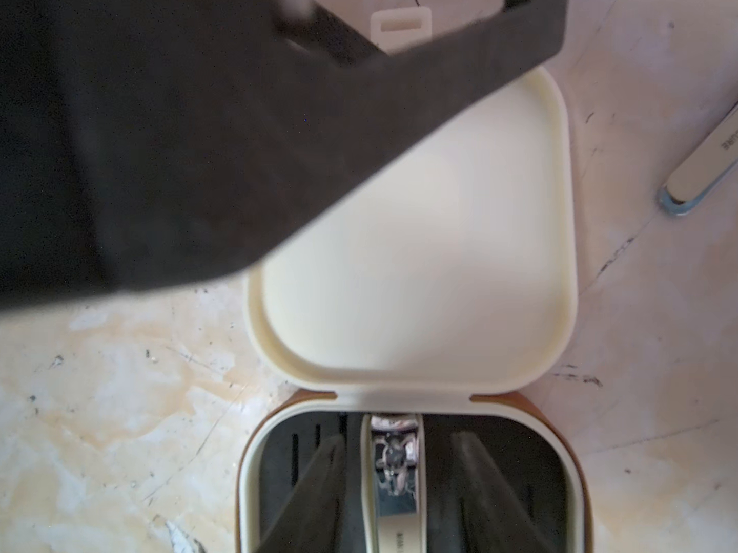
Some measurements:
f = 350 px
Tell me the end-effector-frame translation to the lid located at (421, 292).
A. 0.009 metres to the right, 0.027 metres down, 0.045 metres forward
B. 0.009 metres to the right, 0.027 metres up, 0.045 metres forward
B
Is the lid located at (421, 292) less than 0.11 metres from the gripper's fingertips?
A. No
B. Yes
B
